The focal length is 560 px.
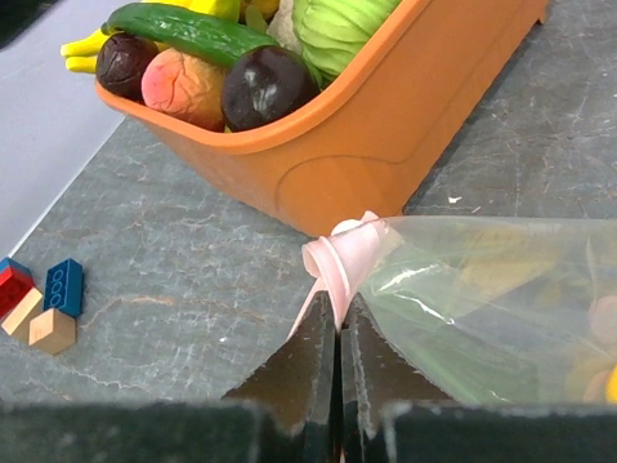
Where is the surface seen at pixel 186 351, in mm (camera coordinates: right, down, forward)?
(-106, 105, 494)

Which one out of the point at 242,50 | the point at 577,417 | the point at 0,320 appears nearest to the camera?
the point at 577,417

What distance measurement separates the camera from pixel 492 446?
0.03m

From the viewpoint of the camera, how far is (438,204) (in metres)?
0.45

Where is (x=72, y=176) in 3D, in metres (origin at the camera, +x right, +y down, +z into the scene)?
(-0.312, -0.074, 0.763)

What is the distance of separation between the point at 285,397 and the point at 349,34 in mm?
301

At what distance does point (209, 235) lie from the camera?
0.56 meters

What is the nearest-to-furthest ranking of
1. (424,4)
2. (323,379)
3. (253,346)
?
(323,379) < (424,4) < (253,346)

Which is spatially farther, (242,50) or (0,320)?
(0,320)

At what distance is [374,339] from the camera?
4.18 inches

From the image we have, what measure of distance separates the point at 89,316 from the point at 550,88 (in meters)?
0.49

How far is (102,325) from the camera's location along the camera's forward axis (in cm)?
56.2

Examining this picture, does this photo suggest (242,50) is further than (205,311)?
No

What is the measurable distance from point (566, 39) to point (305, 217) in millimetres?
293

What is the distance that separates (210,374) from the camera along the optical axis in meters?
0.47

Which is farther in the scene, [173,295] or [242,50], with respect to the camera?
[173,295]

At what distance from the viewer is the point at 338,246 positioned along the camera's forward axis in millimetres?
142

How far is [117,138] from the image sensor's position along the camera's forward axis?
0.74 m

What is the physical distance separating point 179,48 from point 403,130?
0.17 metres

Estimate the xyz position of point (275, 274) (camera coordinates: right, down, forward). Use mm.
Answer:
(-28, 38, 495)

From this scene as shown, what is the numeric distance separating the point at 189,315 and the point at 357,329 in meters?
0.42

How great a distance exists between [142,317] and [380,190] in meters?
0.27

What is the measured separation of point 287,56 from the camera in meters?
0.34
